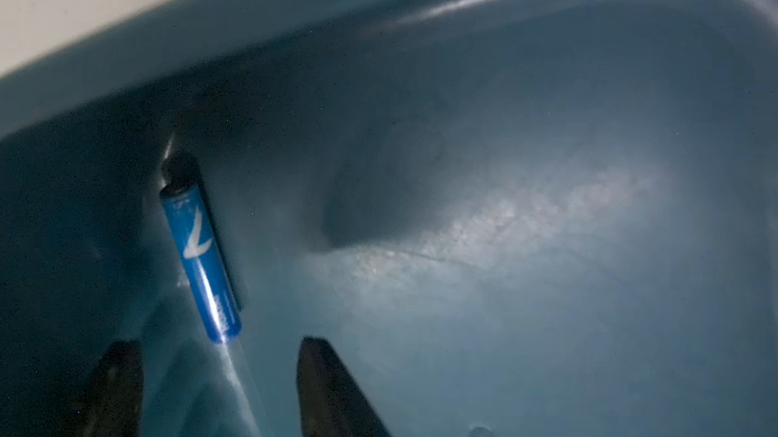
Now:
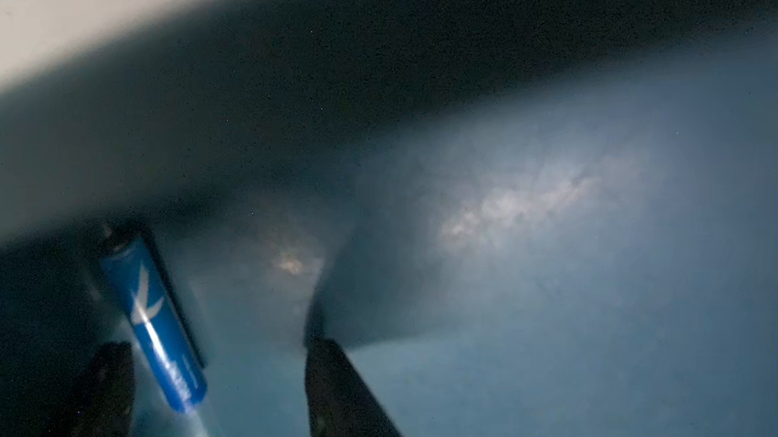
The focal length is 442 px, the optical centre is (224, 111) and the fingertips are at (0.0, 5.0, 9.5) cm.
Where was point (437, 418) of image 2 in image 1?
[444, 366]
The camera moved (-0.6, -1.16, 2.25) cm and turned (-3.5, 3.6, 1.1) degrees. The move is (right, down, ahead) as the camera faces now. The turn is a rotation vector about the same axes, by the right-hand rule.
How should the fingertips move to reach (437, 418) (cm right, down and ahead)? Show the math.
In image 1: (444, 366)
Lens distortion: small
Corrected for the turn = (444, 366) rotated by (3.5, -3.6, -1.1) degrees = (408, 321)
Shift in y = 321 − 418 = -97 px
Pixels from centre = 321 − 111 = 210 px
Depth = (focal length × move down − pixels from centre × move ahead) ÷ shift = (442 × (-1.16) − 210 × 2.25) ÷ (-97) = (-512.72 − 472.5) ÷ (-97) = -985.22 ÷ (-97) = 10.2 cm
Right of the camera ≈ 4.9 cm
Down from the camera ≈ 6.7 cm
From the fingertips = (right, down, depth) − fingertips = (4.9, 6.7, 10.2) − (0.0, 5.0, 9.5) = (4.9, 1.7, 0.7) cm
Between the fingers? maybe
